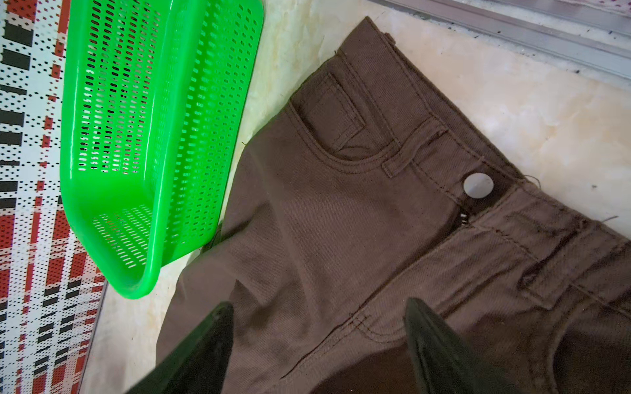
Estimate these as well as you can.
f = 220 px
Hey, is the hand aimed at the trousers @ (358, 227) to within about 2.5 cm? Reply YES or NO.

NO

Tell me whether the jaws would still fall short of the green basket @ (160, 58) once pushed 70 cm along their axis. Reply YES or NO.

NO

Aligning with the small round metal button @ (478, 182). Lateral correction? Vertical correction? Answer in a sentence.

Pointing the fingers straight at the small round metal button @ (478, 182) calls for a shift of 11.6 cm to the right and 2.4 cm up.

The green basket @ (160, 58): lateral and vertical shift needed to align the TCP? Answer in a sentence.

To line the gripper up with the green basket @ (160, 58), it should move 25.1 cm to the left and 11.2 cm up.

